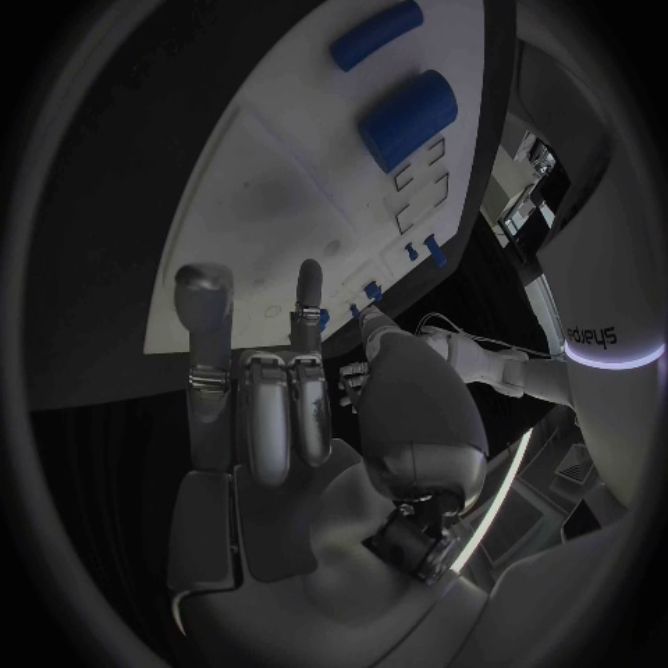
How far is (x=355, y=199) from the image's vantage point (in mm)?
150

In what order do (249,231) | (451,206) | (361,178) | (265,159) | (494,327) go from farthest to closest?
(494,327)
(451,206)
(361,178)
(249,231)
(265,159)

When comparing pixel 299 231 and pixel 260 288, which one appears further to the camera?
pixel 260 288

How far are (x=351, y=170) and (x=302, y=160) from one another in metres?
0.041

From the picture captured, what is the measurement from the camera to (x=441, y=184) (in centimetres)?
14.6

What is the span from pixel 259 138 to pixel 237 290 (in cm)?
10.1

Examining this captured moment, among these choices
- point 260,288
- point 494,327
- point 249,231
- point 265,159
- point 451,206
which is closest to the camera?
point 265,159

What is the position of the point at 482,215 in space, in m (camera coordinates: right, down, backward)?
(1.088, -0.674, -0.965)

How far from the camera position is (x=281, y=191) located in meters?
0.100

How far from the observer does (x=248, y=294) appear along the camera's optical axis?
0.526 ft

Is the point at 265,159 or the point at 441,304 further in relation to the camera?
the point at 441,304

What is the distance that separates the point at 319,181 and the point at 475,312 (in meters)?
1.444

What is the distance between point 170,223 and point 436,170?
21.9cm

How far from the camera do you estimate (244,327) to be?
22.6cm

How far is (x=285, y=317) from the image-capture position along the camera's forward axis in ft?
0.872

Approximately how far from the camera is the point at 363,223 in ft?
0.595

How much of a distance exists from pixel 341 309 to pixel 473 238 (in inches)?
51.78

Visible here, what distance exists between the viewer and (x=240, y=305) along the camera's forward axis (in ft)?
0.611

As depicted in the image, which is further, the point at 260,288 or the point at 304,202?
the point at 260,288

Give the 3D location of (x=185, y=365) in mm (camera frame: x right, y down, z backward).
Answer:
(-212, 38, -228)

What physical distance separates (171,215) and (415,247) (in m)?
0.308

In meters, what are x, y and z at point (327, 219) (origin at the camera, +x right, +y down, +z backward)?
(-0.001, -0.072, -0.138)

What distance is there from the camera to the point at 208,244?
9.9 cm
